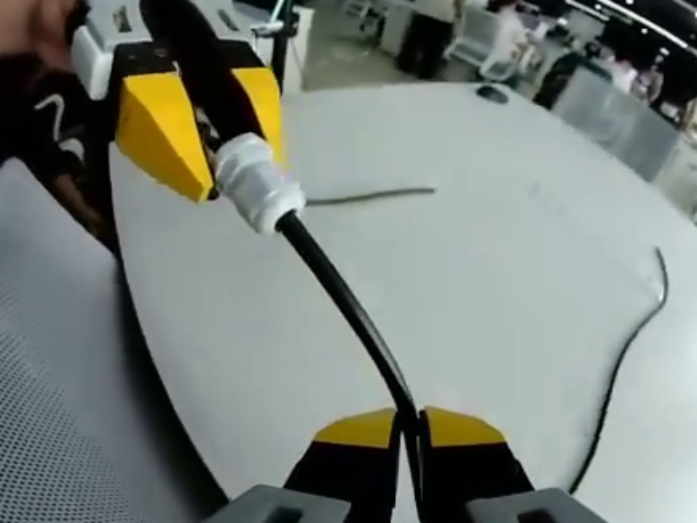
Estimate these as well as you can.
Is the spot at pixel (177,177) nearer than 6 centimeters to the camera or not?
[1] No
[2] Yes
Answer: [1] No
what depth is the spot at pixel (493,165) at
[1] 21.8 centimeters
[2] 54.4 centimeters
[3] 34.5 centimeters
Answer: [2] 54.4 centimeters
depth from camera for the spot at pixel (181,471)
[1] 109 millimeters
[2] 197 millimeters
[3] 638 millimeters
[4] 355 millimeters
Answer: [2] 197 millimeters
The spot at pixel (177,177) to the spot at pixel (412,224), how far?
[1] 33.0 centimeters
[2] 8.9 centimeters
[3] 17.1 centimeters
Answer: [1] 33.0 centimeters
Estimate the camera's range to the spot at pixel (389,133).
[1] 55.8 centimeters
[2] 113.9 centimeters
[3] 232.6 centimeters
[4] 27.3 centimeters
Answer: [1] 55.8 centimeters
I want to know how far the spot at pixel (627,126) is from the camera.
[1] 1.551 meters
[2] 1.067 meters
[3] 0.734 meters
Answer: [3] 0.734 meters
